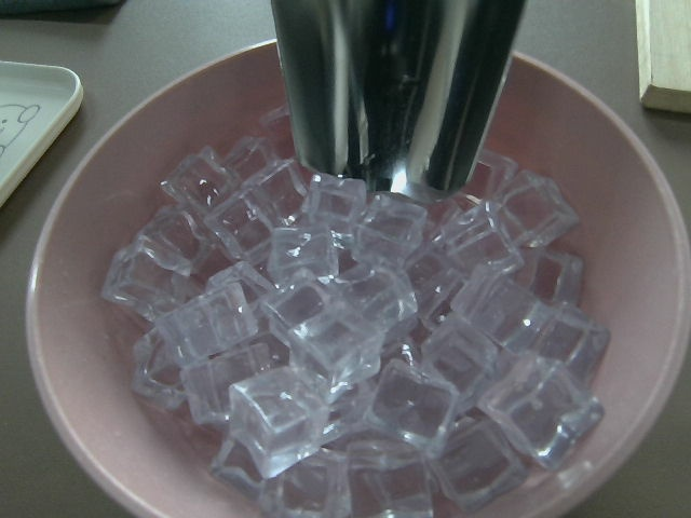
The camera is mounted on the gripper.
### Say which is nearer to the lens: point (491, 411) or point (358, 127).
Point (358, 127).

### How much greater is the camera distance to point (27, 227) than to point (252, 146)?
Approx. 0.056 metres.

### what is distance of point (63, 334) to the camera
Approx. 0.187 metres.

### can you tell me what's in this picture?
a pink bowl full of clear ice-like cubes sits on a dark surface, with a shiny metal object above it and parts of other items around the edges.

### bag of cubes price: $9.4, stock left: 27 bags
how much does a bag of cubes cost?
$9.4 a bag

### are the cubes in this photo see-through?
yes, the cubes are clear.

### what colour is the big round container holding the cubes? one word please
pink

